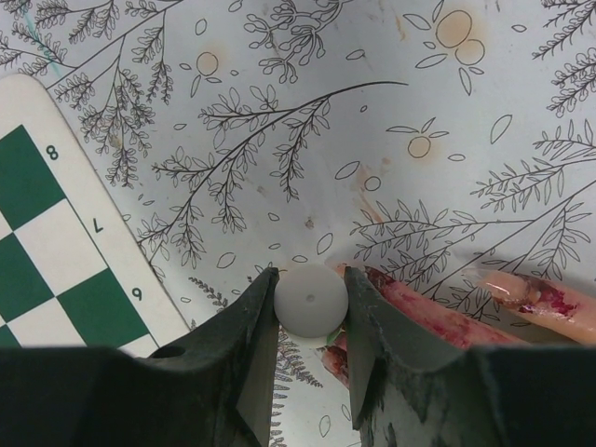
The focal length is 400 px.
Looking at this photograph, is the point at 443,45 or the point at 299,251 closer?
the point at 443,45

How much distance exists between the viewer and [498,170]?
147 mm

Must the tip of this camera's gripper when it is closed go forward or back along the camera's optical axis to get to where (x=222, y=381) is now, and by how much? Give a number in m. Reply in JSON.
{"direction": "back", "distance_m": 0.090}

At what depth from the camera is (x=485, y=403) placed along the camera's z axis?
1.22 inches

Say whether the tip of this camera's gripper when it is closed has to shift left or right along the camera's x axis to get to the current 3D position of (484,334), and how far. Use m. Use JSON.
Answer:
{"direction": "right", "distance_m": 0.059}

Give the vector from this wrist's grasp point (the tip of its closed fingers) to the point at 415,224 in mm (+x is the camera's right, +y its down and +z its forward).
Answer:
(42, -19, 9)

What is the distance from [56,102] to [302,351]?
15.4cm

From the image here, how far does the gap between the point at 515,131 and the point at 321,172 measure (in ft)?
0.240

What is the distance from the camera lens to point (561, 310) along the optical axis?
135 mm

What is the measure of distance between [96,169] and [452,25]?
15.7 cm

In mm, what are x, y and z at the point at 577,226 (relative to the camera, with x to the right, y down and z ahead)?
(105, 1, 146)

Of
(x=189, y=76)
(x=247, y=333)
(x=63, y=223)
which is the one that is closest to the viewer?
(x=247, y=333)

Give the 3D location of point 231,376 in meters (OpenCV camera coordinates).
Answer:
(-0.011, 0.025, 0.065)

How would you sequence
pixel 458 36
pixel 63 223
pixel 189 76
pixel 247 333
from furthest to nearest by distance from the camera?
1. pixel 63 223
2. pixel 189 76
3. pixel 458 36
4. pixel 247 333

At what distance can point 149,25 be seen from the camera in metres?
0.163

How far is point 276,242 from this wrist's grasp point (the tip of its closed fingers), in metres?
0.030

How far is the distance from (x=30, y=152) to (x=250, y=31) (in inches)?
4.56

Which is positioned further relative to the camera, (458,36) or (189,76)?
(189,76)

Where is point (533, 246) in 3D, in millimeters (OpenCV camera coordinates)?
(91, 9, 151)

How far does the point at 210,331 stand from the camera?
8.9cm

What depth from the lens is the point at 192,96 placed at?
166 millimetres

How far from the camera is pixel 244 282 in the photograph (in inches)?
7.09

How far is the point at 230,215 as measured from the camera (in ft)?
0.572

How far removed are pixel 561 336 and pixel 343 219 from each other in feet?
0.319

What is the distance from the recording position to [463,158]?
5.87 inches

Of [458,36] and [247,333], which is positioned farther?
[458,36]

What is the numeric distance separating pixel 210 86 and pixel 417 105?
0.082 m
